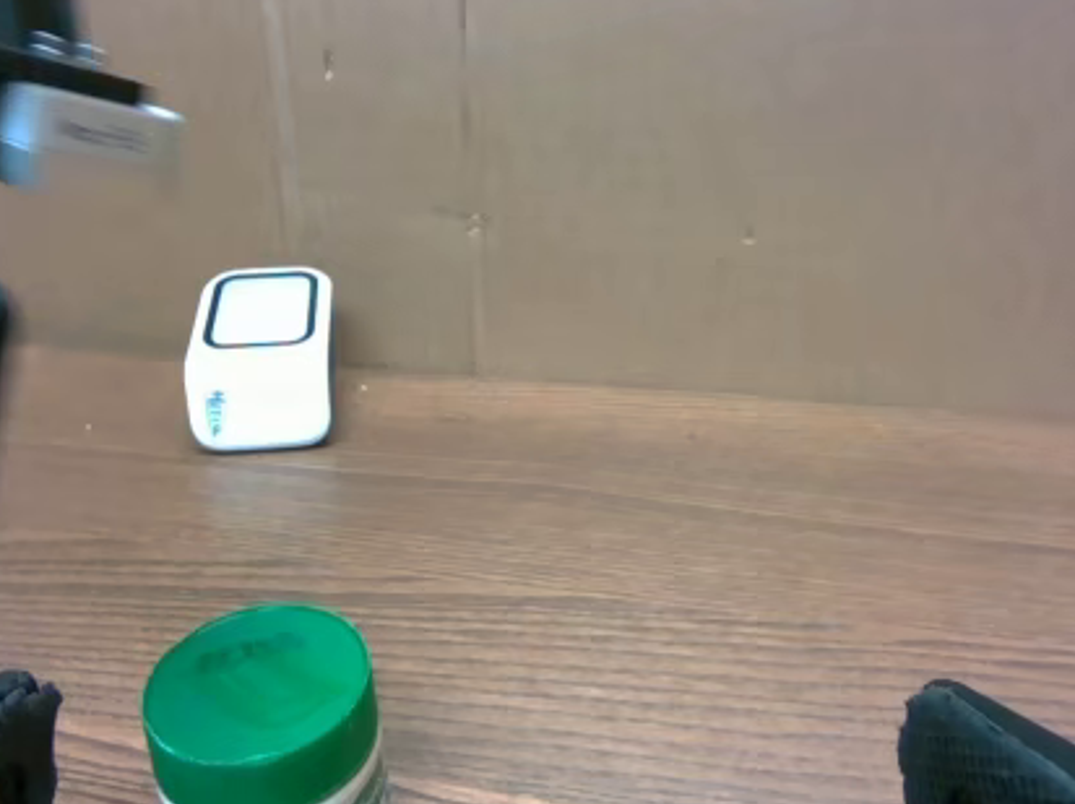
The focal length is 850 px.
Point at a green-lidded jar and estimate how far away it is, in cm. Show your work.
Location: (261, 714)
Endpoints: (154, 764), (379, 736)
Size in pixels = sqrt((379 - 154)^2 + (764 - 736)^2) = 227 px
Real size ≈ 6.1 cm
Depth = focal length * real size / size in pixels = 850 * 6.1 / 227 = 22.8 cm
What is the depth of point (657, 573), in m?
0.424
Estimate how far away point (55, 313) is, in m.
0.735
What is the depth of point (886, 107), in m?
0.520
